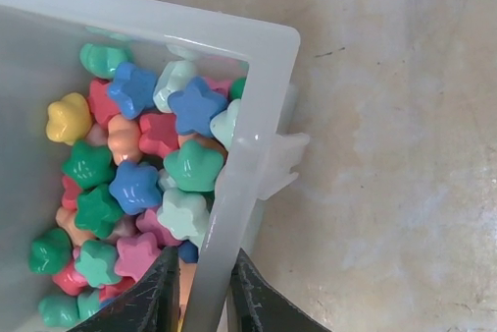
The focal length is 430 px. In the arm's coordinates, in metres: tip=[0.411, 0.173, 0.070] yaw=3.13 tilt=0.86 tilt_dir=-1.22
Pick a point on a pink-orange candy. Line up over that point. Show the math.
Pink-orange candy: at (123, 129)
Spot straight below the gripper: (247, 233)
Offset right in the image ≈ -0.048 m
Offset up in the image ≈ 0.046 m
Image right, in the arm's axes = (cos(yaw), sin(yaw)) = (cos(3.13), sin(3.13)) = (-1.000, 0.012)
Image up, in the arm's axes = (-sin(yaw), cos(yaw)) = (-0.012, -1.000)
Move = offset right × image right + offset up × image up = -0.048 × (-1.000, 0.012) + 0.046 × (-0.012, -1.000) = (0.047, -0.047) m
Goal = tip + move = (0.411, 0.173) + (0.047, -0.047) = (0.458, 0.126) m
Distance to move = √(0.047² + (-0.047)²) = 0.066 m
Lined up already (within 0.02 m)? 0.066 ≥ 0.02, so no
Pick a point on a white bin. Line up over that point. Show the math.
White bin: at (4, 207)
Spot straight below the gripper: (247, 233)
Offset right in the image ≈ -0.093 m
Offset up in the image ≈ 0.012 m
Image right, in the arm's axes = (cos(yaw), sin(yaw)) = (cos(3.13), sin(3.13)) = (-1.000, 0.012)
Image up, in the arm's axes = (-sin(yaw), cos(yaw)) = (-0.012, -1.000)
Move = offset right × image right + offset up × image up = -0.093 × (-1.000, 0.012) + 0.012 × (-0.012, -1.000) = (0.093, -0.013) m
Goal = tip + move = (0.411, 0.173) + (0.093, -0.013) = (0.504, 0.160) m
Distance to move = √(0.093² + (-0.013)²) = 0.094 m
Lined up already (within 0.02 m)? 0.094 ≥ 0.02, so no
